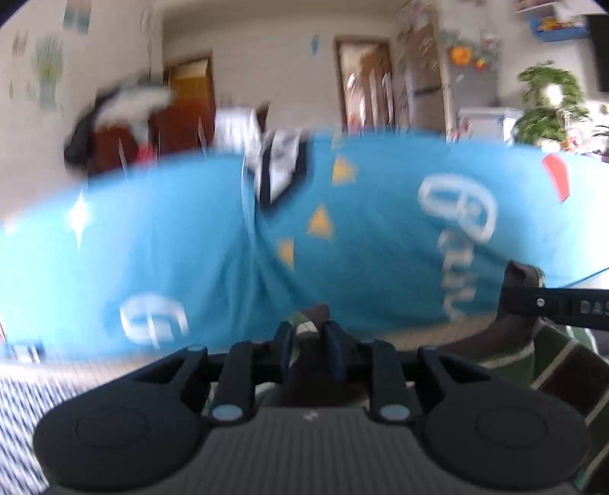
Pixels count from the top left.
The camera sees the spot at <251, 283> at a depth of 22.1 centimetres.
Of the spot at <162, 127> and the spot at <92, 237>, the shallower in depth is the spot at <92, 237>.
Of the spot at <399, 206> and the spot at <460, 104>, the shallower in depth is the spot at <399, 206>.
